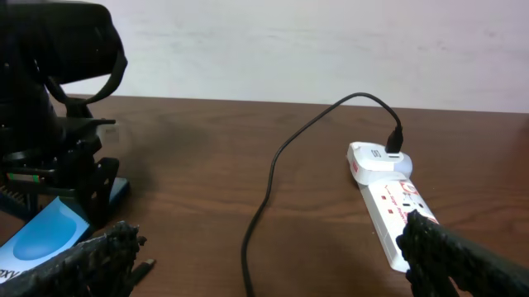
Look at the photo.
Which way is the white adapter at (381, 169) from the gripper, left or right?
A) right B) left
A

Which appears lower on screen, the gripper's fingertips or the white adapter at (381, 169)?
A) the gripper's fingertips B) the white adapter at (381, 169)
A

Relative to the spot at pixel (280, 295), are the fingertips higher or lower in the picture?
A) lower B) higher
B

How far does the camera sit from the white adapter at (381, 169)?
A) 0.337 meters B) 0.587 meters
A

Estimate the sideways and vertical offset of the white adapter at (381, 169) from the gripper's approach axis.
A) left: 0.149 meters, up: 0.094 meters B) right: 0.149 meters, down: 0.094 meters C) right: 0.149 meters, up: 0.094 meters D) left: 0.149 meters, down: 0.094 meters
B

